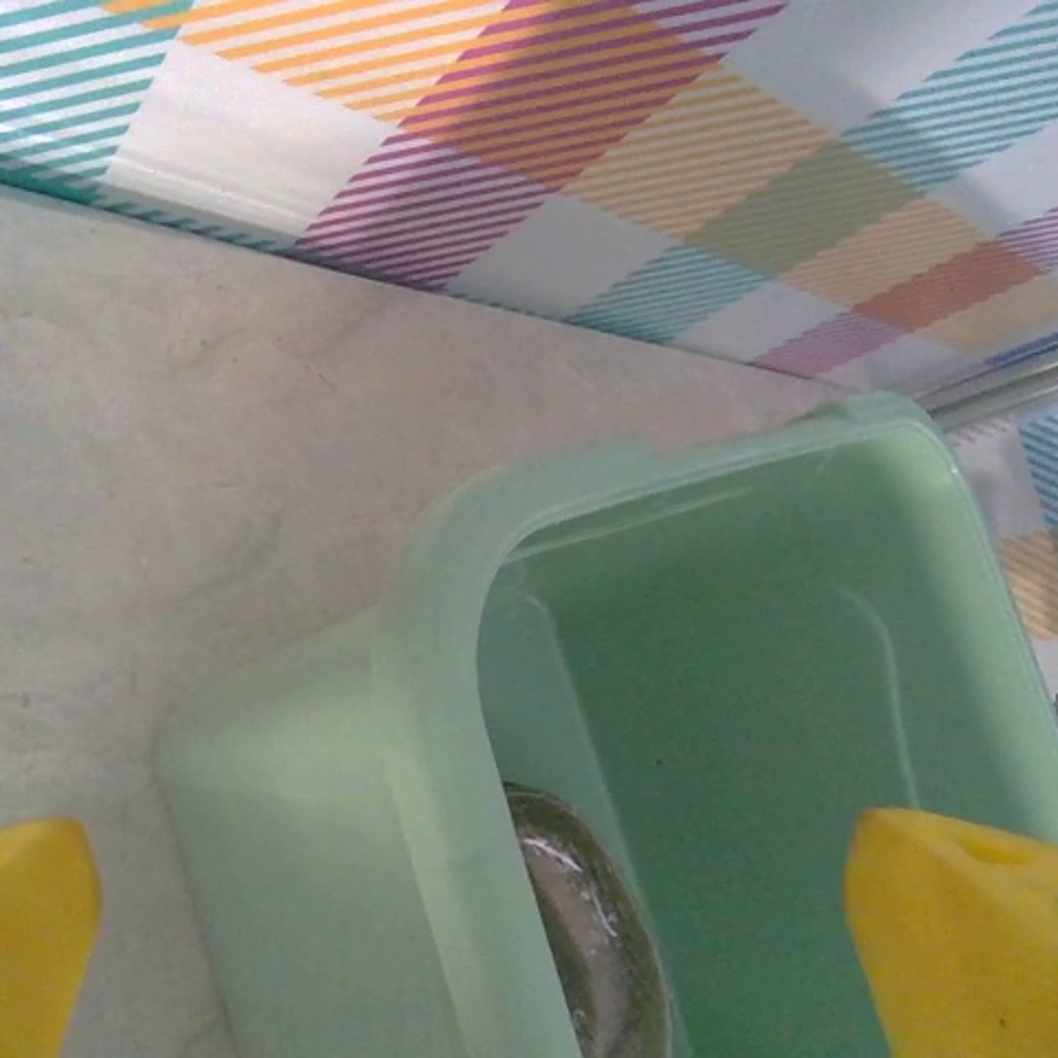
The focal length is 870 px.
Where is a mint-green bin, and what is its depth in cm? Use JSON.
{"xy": [750, 640], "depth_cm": 35.0}
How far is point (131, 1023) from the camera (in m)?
0.267
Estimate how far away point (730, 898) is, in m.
0.378
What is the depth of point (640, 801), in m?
0.403
